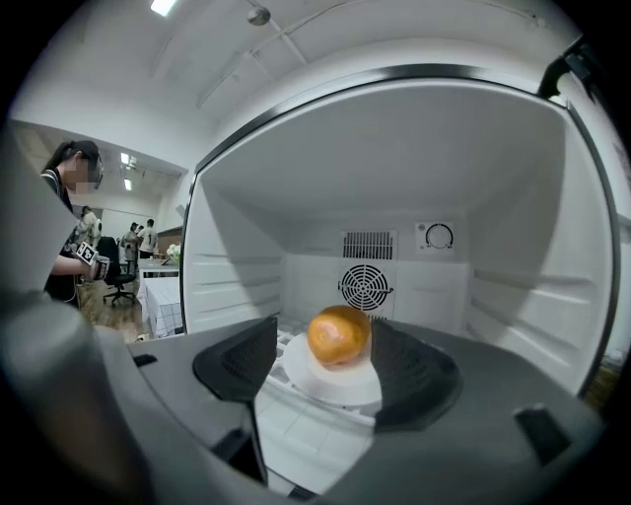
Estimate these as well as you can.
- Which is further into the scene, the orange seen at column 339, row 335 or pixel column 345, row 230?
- Pixel column 345, row 230
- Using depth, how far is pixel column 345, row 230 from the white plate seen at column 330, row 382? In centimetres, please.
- 23.9 cm
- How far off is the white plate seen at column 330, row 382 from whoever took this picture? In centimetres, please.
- 12.5 cm
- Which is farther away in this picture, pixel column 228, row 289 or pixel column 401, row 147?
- Pixel column 228, row 289
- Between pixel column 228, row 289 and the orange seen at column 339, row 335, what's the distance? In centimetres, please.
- 17.9 cm
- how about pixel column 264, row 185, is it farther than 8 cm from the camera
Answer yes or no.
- Yes
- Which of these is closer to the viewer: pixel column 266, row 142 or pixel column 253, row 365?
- Pixel column 253, row 365
